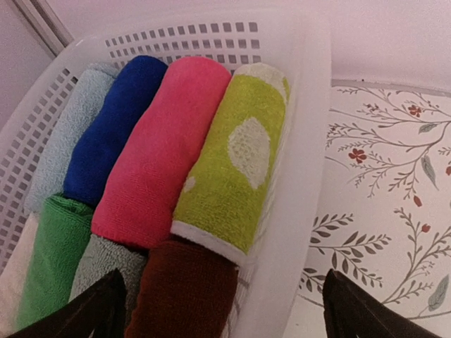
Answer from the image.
the maroon roll at x=187, y=289 is the destination; in depth from the camera, the dark blue roll at x=113, y=127 goes closer
Along the image's vertical axis, the light blue roll at x=67, y=134 is displaced from the green roll at x=49, y=253 in this direction: up.
toward the maroon roll at x=187, y=289, the camera-relative depth direction for the light blue roll at x=67, y=134: closer
Out of the lime roll at x=232, y=162 and the pink roll at x=155, y=155, the one positioned closer to the gripper's fingertips is the lime roll.
